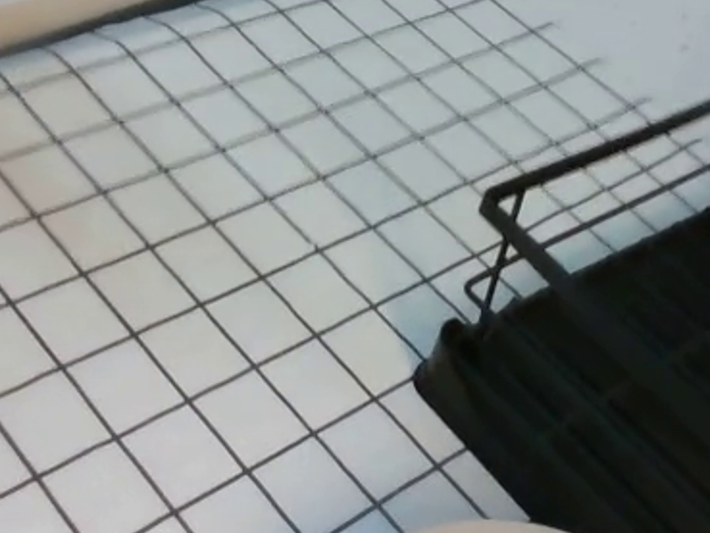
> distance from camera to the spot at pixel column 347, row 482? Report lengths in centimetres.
52.7 centimetres
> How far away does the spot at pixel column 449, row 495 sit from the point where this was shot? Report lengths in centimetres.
53.2 centimetres
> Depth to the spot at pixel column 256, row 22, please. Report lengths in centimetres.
77.4 centimetres
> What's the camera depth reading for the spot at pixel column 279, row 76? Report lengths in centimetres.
73.7 centimetres
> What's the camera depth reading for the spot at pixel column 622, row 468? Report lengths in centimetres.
52.7 centimetres
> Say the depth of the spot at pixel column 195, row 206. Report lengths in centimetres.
63.9 centimetres
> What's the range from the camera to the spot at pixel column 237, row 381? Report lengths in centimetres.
55.8 centimetres
